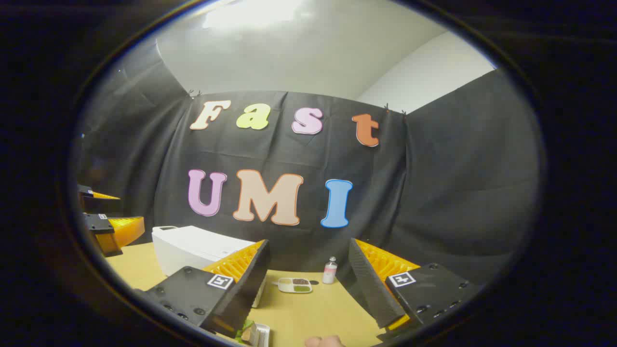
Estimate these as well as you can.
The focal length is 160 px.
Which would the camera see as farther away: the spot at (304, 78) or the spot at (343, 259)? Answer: The spot at (304, 78) is further.
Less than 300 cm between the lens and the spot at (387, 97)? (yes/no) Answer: yes
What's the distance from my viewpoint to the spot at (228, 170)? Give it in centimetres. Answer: It's 81.7 cm away.
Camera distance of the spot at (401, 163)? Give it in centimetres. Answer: Roughly 90.6 cm.
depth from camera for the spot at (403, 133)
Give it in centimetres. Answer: Around 95.3 cm.
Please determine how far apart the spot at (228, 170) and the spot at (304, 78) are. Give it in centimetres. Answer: Close to 200.0 cm.
